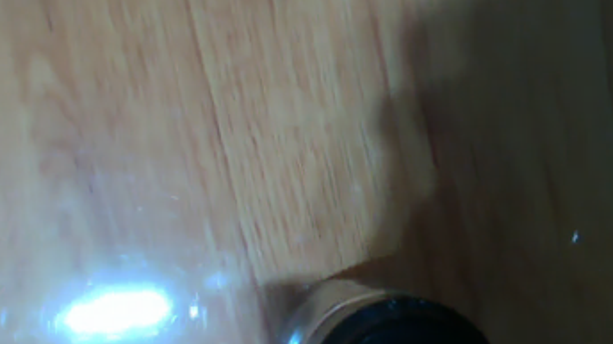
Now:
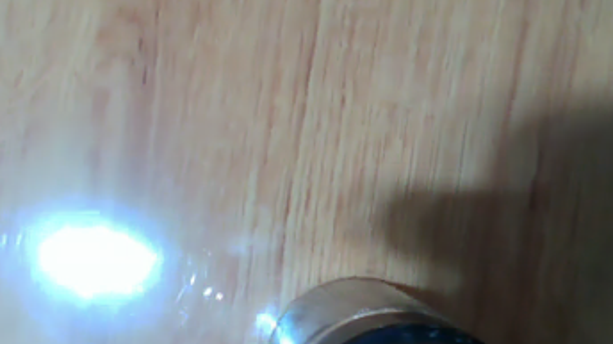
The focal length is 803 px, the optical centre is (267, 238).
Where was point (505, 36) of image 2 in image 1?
[361, 36]
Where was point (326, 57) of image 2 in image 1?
[227, 112]
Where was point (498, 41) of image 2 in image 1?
[357, 43]
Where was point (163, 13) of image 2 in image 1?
[84, 131]
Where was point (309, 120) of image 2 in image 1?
[234, 167]
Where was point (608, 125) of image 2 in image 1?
[471, 73]
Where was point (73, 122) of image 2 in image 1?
[50, 245]
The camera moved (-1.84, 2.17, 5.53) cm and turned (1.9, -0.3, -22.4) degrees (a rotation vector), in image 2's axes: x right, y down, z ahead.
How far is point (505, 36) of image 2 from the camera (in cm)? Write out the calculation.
In image 1: (361, 36)
Lens distortion: small
With the camera's turn undone = (361, 36) rotated by (-1.9, 0.3, 22.4) degrees = (429, 115)
Shift in y = 115 - 36 = 79 px
Pixels from centre = 115 - 238 = -123 px
Depth = (focal length * move down - pixels from centre * move ahead) / shift = (803 * 2.17 - (-123) * 5.53) / 79 = (1742.51 - (-680.19)) / 79 = 2422.7 / 79 = 30.7 cm
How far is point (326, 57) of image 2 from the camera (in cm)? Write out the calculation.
In image 1: (227, 112)
Lens distortion: small
With the camera's turn undone = (227, 112) rotated by (-1.9, 0.3, 22.4) degrees = (277, 134)
Shift in y = 134 - 57 = 77 px
Pixels from centre = 134 - 238 = -104 px
Depth = (focal length * move down - pixels from centre * move ahead) / shift = (803 * 2.17 - (-104) * 5.53) / 77 = (1742.51 - (-575.12)) / 77 = 2317.63 / 77 = 30.1 cm
